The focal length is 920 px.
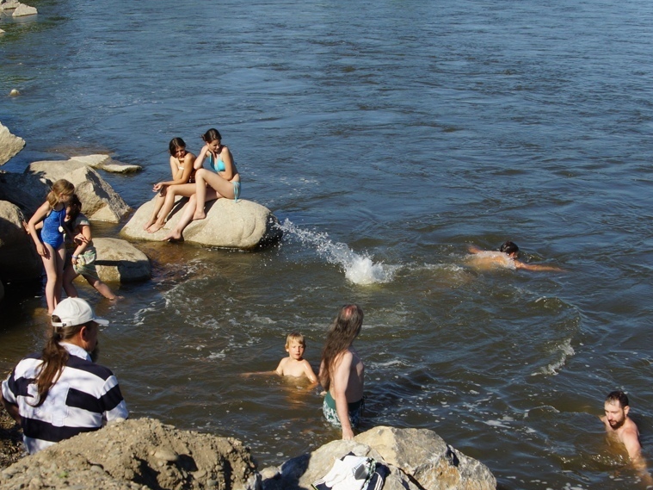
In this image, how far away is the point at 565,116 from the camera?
67.5 feet

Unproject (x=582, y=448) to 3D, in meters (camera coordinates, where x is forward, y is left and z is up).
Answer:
(8.66, -2.42, -1.92)

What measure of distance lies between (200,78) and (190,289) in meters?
13.4

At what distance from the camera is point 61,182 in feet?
35.9

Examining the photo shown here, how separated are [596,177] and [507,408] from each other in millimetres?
8535

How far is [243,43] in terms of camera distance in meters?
29.3

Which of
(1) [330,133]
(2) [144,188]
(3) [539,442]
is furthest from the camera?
(1) [330,133]

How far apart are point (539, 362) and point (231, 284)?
4.32 metres

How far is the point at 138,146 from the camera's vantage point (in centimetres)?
1882

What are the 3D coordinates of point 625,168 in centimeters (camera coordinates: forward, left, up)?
(1725, -557, 142)

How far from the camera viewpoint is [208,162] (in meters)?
13.9

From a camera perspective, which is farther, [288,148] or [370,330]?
[288,148]

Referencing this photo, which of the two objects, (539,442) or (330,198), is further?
(330,198)

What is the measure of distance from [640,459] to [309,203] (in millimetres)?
8309

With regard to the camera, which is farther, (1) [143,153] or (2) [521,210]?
(1) [143,153]

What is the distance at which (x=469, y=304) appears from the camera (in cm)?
1177

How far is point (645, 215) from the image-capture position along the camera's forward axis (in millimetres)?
14978

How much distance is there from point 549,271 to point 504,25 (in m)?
20.7

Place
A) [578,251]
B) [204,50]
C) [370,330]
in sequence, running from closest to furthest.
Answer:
[370,330], [578,251], [204,50]

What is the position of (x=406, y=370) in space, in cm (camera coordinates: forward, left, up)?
(1014, -88, -139)

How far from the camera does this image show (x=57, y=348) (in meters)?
5.61

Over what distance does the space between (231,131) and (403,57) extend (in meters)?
8.91

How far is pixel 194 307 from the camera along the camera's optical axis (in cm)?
1168
